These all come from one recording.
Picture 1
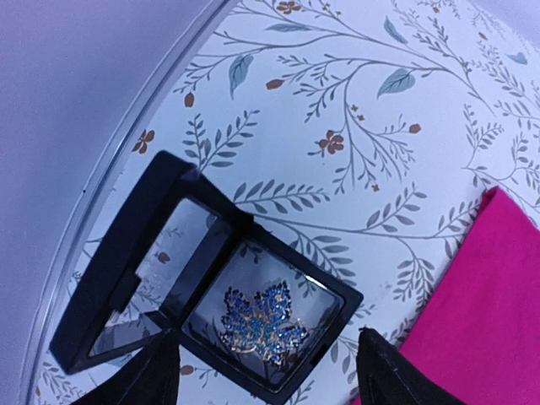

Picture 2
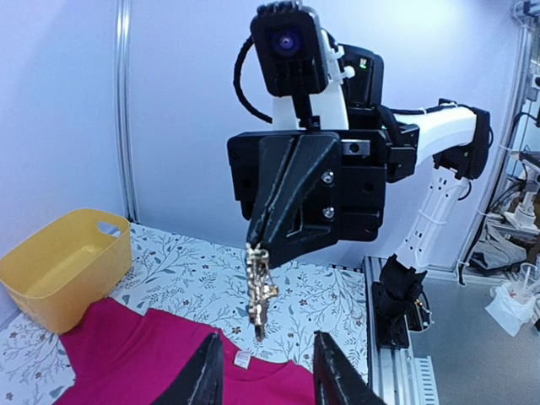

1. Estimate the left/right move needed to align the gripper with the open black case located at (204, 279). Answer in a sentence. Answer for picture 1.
The horizontal offset in the image from the tool tip to the open black case located at (204, 279) is 0.031 m to the left.
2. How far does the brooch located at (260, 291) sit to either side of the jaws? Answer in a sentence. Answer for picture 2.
I need to move sideways to line up with the brooch located at (260, 291), and the move is 0.003 m to the left.
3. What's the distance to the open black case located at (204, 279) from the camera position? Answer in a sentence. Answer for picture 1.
The estimated depth of the open black case located at (204, 279) from the camera is 0.131 m.
